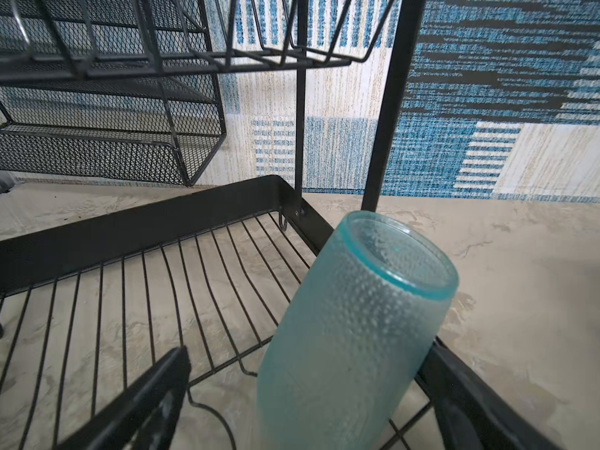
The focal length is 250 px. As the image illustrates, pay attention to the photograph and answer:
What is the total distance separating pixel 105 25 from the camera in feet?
1.028

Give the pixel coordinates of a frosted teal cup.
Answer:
[354,331]

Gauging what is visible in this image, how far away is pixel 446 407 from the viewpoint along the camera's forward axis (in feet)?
0.273

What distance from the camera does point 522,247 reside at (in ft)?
0.965

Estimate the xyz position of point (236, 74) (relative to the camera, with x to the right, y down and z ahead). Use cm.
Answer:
(-9.1, -20.2, 35.9)

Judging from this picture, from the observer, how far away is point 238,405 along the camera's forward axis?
0.569 ft

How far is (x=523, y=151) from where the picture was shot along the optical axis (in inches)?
14.62

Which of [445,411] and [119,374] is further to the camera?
[119,374]

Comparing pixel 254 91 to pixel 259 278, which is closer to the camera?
pixel 259 278

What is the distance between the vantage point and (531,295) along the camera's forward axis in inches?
9.58

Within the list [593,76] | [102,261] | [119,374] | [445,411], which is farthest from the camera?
[593,76]

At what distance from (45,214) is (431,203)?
0.535 meters

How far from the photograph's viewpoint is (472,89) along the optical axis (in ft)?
1.099

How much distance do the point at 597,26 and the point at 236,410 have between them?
1.756ft

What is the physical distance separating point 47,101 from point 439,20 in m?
0.533

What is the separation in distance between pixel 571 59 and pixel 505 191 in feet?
0.585

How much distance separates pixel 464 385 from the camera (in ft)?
0.237

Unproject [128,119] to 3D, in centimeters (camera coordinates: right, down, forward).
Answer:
(-24.2, -14.0, 36.2)
